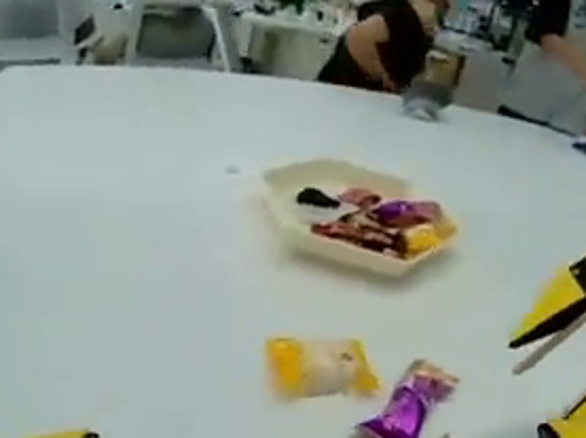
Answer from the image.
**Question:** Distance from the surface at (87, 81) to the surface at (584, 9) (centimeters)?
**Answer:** 151.1 centimeters

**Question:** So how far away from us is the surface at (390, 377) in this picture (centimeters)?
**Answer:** 30.0 centimeters

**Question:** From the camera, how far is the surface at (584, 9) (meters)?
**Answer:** 1.162 meters

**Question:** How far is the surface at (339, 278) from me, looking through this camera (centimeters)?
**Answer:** 39.7 centimeters

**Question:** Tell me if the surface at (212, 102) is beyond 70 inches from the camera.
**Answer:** No

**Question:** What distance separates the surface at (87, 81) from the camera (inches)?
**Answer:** 33.1 inches

